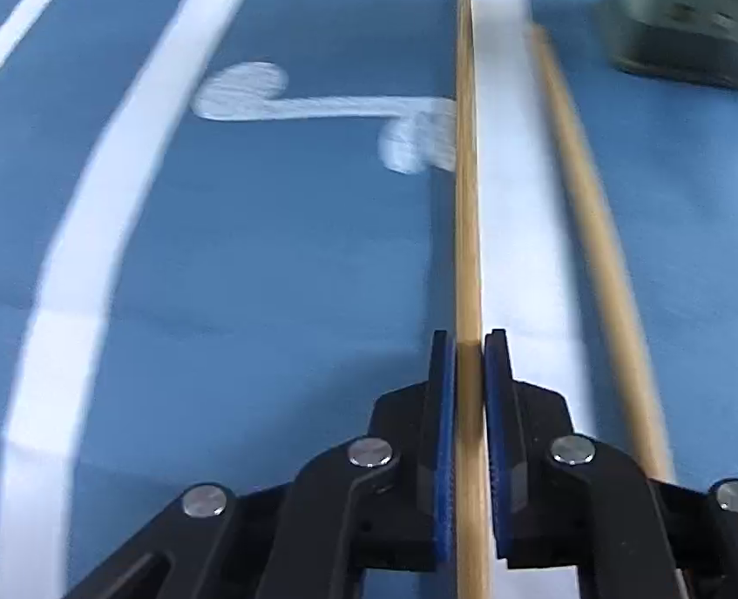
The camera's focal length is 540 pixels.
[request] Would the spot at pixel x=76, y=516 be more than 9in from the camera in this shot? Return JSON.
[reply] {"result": false}
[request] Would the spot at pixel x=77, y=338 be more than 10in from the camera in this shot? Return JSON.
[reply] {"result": false}
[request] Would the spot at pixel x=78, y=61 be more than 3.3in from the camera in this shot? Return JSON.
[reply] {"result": true}
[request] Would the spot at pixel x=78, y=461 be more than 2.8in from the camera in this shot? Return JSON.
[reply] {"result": true}
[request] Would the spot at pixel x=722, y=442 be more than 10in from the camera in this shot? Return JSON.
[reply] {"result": false}
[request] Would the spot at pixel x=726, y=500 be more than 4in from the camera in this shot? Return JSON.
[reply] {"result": false}
